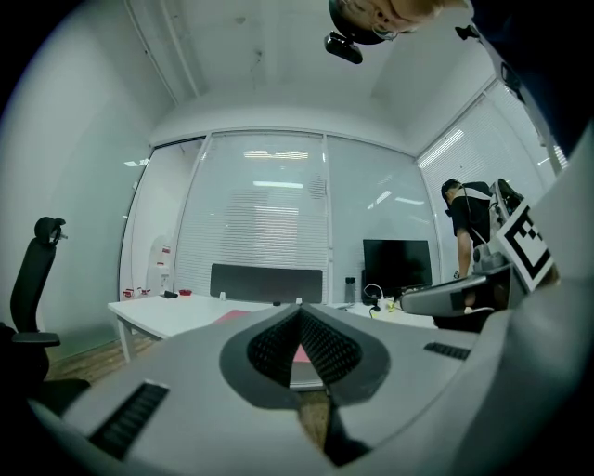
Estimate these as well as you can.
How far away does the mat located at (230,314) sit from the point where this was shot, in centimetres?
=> 61.3
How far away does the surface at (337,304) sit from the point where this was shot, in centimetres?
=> 90.9
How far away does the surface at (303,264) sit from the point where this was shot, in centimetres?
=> 100.8
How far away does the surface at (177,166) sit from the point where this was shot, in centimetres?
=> 117.5
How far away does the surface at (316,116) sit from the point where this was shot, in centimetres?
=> 137.8
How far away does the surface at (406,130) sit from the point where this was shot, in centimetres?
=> 157.3
